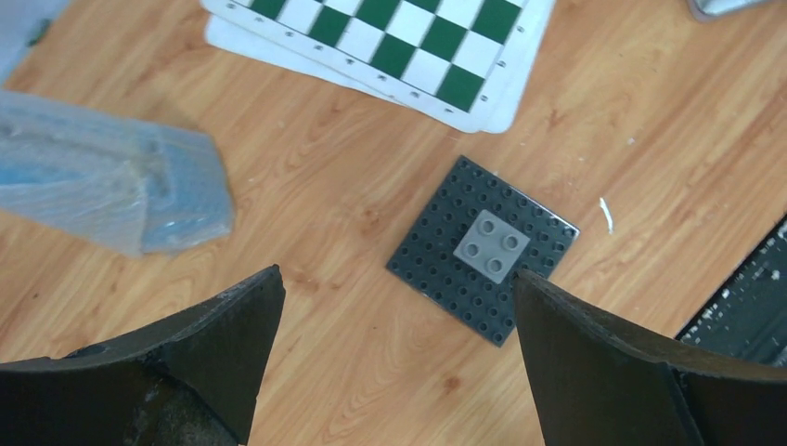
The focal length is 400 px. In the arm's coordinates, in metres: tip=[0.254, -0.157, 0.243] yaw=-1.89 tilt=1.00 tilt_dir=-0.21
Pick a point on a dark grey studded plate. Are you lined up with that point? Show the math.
Dark grey studded plate: pixel (424, 264)
Spot straight below the gripper: (437, 271)
Error right in the picture ≈ -0.012 m
Error up in the picture ≈ 0.007 m
Picture right, in the arm's axes = (cos(yaw), sin(yaw)) = (cos(-1.89), sin(-1.89)) = (-0.314, -0.949)
Picture up, in the arm's axes = (-sin(yaw), cos(yaw)) = (0.949, -0.314)
Move = error right · picture right + error up · picture up = -0.012 · (-0.314, -0.949) + 0.007 · (0.949, -0.314) = (0.010, 0.009) m
New position = tip + move = (0.254, -0.157) + (0.010, 0.009) = (0.264, -0.148) m
Distance to move = √(0.010² + 0.009²) = 0.013 m
Lined up (within 0.02 m)? 0.013 < 0.02, so yes
